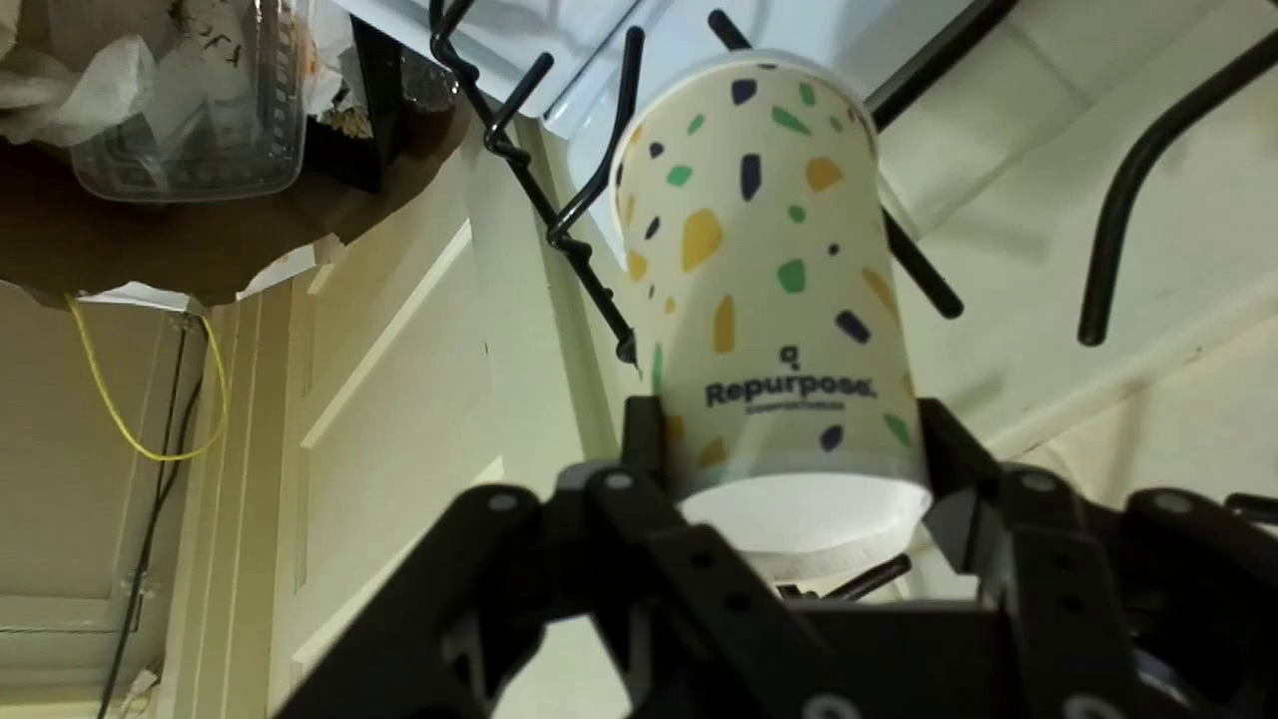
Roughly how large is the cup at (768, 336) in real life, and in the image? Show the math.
Real size ≈ 12.6 cm
Edges: (726, 56), (805, 577)
Size in the image = √((805 - 726)² + (577 - 56)²) = 527 px
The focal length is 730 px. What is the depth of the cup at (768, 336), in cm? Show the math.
Distance from the camera = focal length · real size / size in the image = 730 · 12.6 / 527 = 17.5 cm
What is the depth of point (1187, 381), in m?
0.249
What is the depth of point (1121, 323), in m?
0.255
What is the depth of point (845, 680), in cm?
7.4
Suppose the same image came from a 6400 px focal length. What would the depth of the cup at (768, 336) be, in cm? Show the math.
Distance from the camera = focal length · real size / size in the image = 6400 · 12.6 / 527 = 153.0 cm
